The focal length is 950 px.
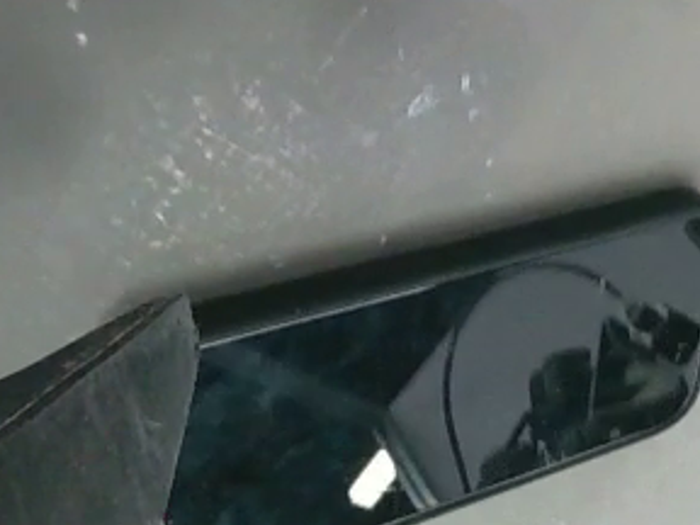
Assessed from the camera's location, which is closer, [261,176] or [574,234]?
[261,176]

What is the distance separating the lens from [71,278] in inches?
7.27

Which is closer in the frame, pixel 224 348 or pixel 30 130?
pixel 30 130

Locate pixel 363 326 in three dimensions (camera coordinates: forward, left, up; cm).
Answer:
(20.5, -0.3, -1.3)

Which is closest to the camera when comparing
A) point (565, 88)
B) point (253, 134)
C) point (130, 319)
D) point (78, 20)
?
point (130, 319)

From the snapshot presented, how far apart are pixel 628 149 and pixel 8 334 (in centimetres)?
13.9

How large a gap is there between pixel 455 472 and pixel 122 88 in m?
0.129

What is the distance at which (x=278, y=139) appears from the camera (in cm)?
18.4

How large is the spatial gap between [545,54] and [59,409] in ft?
0.425

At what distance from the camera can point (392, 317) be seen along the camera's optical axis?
0.679 feet

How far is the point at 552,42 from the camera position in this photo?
0.195 metres

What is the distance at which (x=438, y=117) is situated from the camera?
19.4 centimetres

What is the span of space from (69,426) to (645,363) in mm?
176

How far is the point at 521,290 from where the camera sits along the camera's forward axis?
0.217 metres

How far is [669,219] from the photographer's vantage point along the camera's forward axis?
223mm

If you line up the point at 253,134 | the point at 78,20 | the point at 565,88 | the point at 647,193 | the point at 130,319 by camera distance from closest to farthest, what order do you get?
the point at 130,319 → the point at 78,20 → the point at 253,134 → the point at 565,88 → the point at 647,193

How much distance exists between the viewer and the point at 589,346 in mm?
235

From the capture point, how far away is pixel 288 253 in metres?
0.199

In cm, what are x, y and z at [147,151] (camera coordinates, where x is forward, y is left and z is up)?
(17.6, 3.6, 2.0)

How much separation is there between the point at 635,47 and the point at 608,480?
142mm

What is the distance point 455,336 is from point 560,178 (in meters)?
0.044

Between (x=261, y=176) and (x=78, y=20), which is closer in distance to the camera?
(x=78, y=20)

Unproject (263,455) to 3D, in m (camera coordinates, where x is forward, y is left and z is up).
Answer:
(0.214, 0.018, -0.042)
